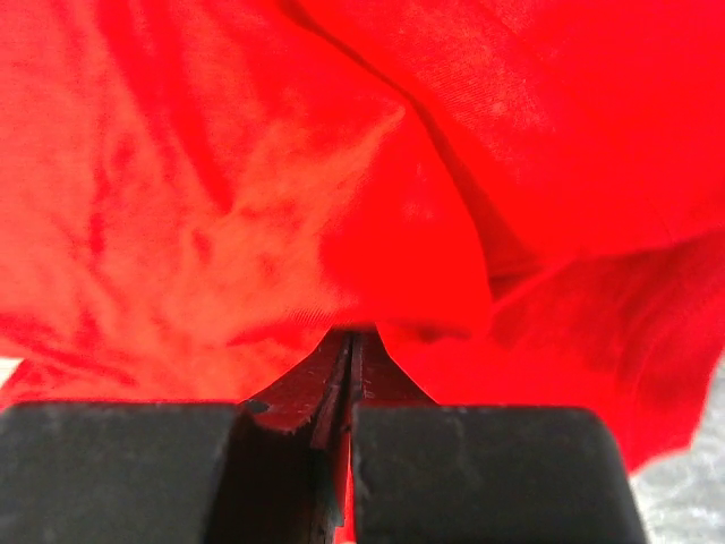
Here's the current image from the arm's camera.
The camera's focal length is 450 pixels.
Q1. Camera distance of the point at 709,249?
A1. 125 mm from the camera.

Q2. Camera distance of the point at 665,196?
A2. 111 mm from the camera.

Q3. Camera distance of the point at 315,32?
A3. 126 mm from the camera.

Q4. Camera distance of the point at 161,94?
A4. 144 mm from the camera.

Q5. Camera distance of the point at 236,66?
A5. 134 mm from the camera.

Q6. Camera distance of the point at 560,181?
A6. 119 mm from the camera.

